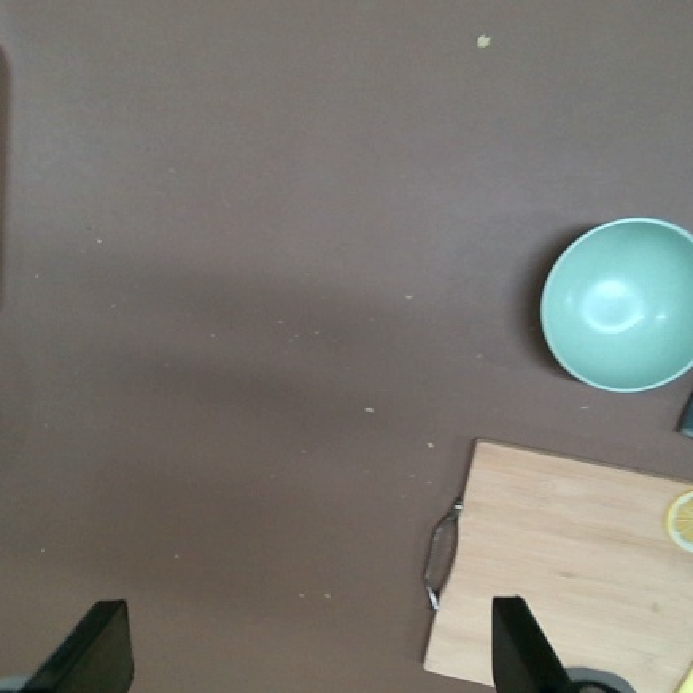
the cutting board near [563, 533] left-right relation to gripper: Right
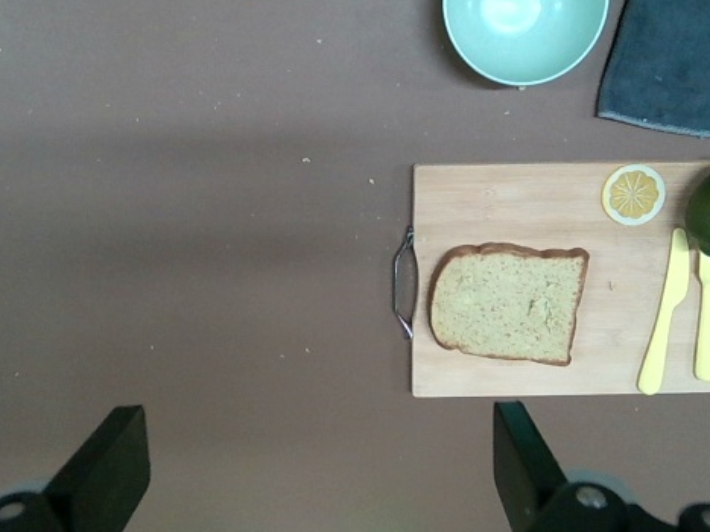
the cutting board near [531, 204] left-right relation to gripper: Right
